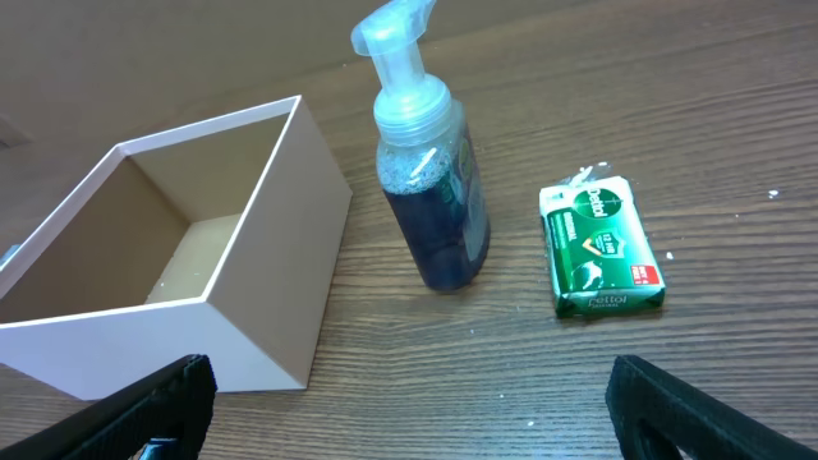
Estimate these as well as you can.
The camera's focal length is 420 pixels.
The lateral shift required before the jaws line up with the green-and-white Dettol soap packet is 10.8 centimeters right.
Measured from the camera, the green-and-white Dettol soap packet is 22.4 centimeters away.
